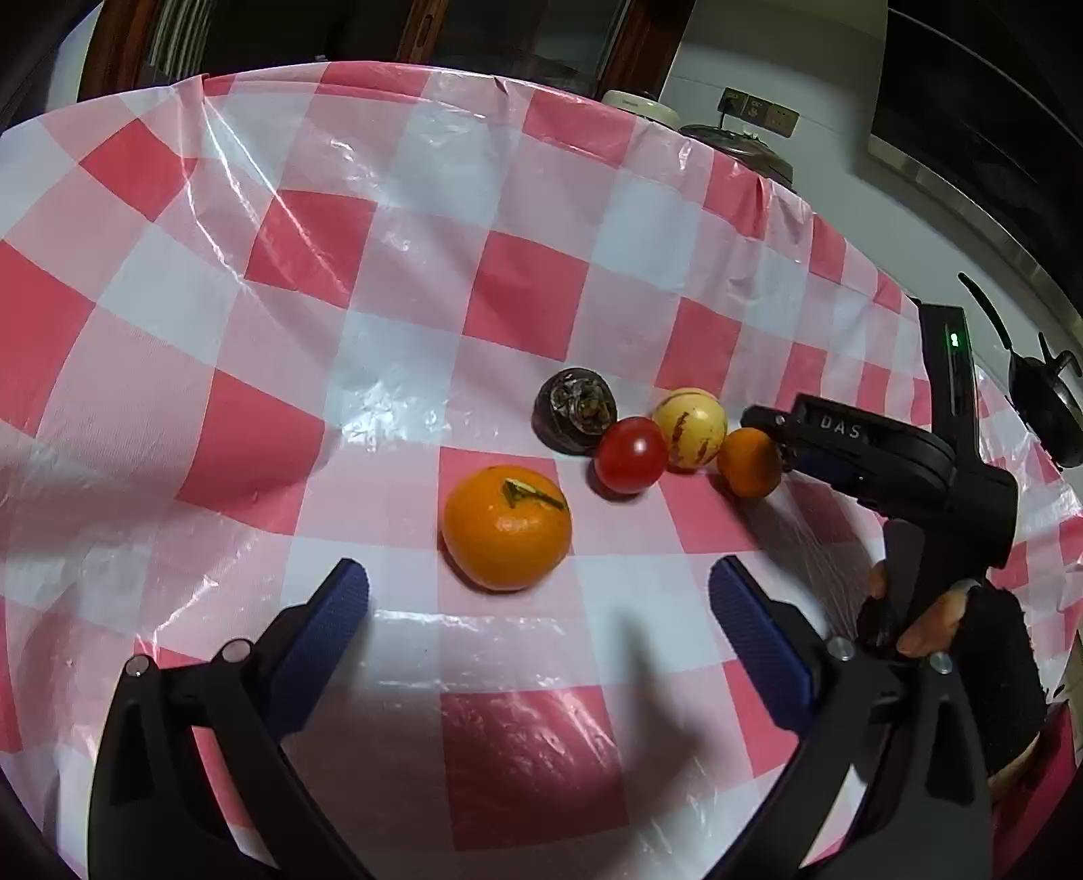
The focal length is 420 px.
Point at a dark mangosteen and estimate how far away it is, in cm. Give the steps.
Pixel: (576, 407)
Endpoints: (548, 447), (599, 375)
Apparent span = √((599 − 548)² + (447 − 375)²) = 88 px
True span ≈ 4.4 cm
Depth = focal length × true span ÷ apparent span = 420 × 4.4 ÷ 88 = 21.0 cm
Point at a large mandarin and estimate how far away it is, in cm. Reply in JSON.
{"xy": [506, 526], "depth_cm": 12.9}
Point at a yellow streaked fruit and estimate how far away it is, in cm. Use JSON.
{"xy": [690, 428], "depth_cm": 20.4}
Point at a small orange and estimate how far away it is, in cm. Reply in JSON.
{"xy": [750, 462], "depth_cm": 20.3}
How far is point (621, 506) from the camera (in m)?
0.194
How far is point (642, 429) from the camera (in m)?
0.185
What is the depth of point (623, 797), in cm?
9.7
